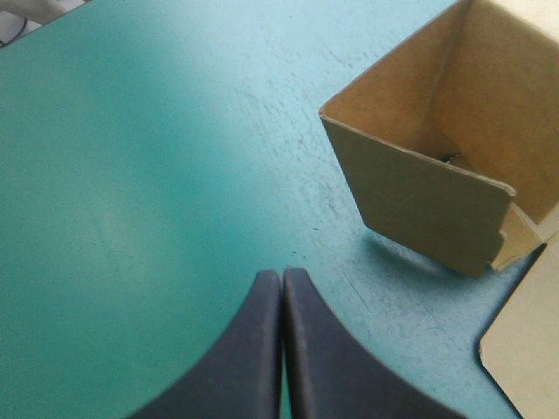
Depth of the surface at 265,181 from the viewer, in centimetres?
About 43.1 cm.
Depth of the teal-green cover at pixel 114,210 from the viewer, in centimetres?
About 45.4 cm.
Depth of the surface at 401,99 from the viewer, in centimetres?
About 28.3 cm.
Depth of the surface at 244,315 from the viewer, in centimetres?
About 9.1 cm.
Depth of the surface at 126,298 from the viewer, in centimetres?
About 41.8 cm.
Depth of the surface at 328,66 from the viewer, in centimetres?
About 46.2 cm.
